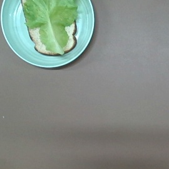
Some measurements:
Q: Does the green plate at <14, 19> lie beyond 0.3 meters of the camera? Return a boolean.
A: True
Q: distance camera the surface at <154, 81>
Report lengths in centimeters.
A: 52.3 centimeters
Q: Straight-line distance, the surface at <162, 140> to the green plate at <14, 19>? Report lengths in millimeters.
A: 417 millimeters
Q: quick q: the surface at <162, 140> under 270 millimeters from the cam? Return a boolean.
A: False
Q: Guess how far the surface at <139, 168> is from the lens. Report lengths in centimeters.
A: 53.0 centimeters
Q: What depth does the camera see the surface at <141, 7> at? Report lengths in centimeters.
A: 52.9 centimeters
